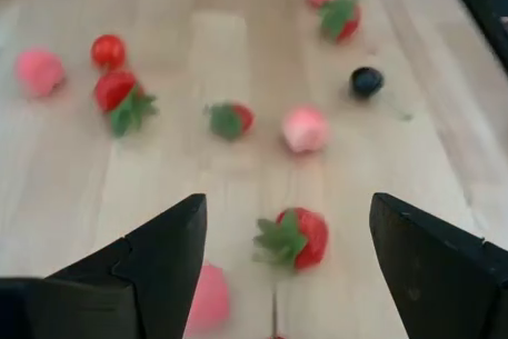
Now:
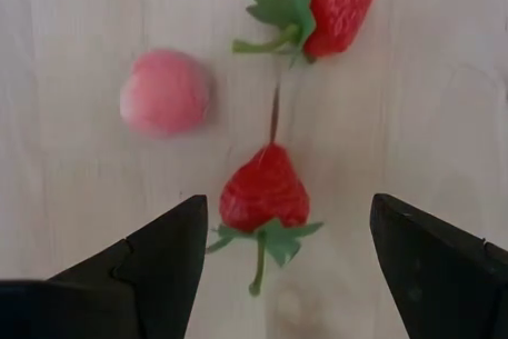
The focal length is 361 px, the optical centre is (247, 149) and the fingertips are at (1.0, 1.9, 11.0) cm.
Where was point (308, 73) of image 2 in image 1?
[294, 283]
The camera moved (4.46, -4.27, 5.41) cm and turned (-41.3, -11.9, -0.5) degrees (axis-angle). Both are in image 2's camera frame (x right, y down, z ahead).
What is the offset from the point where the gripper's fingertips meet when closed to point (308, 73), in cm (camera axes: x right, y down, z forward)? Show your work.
Same point in image 1: (294, 283)
Lens distortion: small
Without the rotation = (294, 283) rotated by (41.3, 11.9, 0.5) degrees = (377, 11)
Shift in x = 377 − 308 = 69 px
Pixels from centre = 377 − 247 = 130 px
Depth = (focal length × move right − pixels from centre × move ahead) ÷ shift = (361 × 4.46 − 130 × 5.41) ÷ 69 = (1610.06 − 703.3) ÷ 69 = 906.76 ÷ 69 = 13.1 cm
Right of the camera = (x − centre x) × depth ÷ focal length = (308 − 247) × 13.1 ÷ 361 = 2.2 cm
Down from the camera = (y − centre y) × depth ÷ focal length = (73 − 149) × 13.1 ÷ 361 = -2.8 cm
Offset = (right, down, depth) − fingertips = (2.2, -2.8, 13.1) − (1.0, 1.9, 11.0) = (1.2, -4.7, 2.1) cm
Between the fingers? no
